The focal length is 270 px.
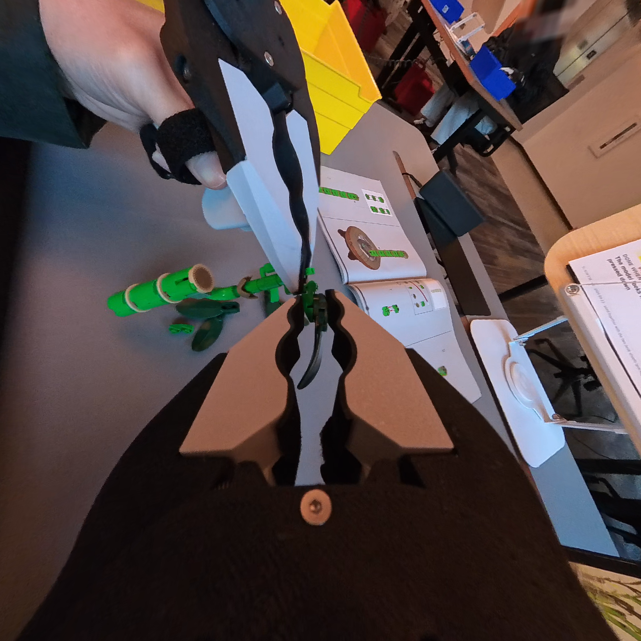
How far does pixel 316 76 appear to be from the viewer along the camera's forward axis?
30.3cm

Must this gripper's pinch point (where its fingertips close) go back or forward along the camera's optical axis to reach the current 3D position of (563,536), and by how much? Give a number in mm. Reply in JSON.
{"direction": "forward", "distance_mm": 206}

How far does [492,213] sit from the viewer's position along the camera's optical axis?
3.210 m

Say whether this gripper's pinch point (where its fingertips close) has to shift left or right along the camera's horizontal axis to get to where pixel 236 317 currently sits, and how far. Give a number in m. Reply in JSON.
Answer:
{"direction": "left", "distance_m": 0.072}

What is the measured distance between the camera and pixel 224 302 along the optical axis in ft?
0.738

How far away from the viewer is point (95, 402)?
165 millimetres

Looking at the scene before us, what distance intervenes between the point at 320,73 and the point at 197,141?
0.875ft

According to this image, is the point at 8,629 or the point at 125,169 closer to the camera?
the point at 8,629

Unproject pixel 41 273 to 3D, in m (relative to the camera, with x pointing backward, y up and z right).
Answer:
(-0.175, 0.031, -0.182)

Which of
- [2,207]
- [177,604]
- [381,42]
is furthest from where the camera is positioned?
[381,42]

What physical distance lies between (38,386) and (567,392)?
9.972 ft

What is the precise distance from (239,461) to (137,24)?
0.646 feet

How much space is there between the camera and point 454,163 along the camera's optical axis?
110.09 inches

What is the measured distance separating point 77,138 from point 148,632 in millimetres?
236

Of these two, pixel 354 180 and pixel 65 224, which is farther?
pixel 354 180

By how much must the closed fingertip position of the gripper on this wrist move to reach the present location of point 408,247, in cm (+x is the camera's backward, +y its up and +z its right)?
(-27.8, 10.3, 14.3)

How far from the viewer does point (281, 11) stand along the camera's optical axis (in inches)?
5.79

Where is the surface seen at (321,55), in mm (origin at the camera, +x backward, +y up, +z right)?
(-425, 418, 2)

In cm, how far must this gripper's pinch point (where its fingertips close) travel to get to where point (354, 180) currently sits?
35.1

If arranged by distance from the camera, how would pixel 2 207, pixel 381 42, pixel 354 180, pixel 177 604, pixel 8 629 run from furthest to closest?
pixel 381 42
pixel 354 180
pixel 2 207
pixel 8 629
pixel 177 604

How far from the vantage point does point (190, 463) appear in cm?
6.1

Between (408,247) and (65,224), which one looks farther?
(408,247)

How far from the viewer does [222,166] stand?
12.3cm

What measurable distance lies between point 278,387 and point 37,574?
6.65 inches

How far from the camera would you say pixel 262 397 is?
0.077 meters

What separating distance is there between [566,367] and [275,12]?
2757 millimetres

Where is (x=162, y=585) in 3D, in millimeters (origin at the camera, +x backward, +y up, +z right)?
(-41, -41, -24)
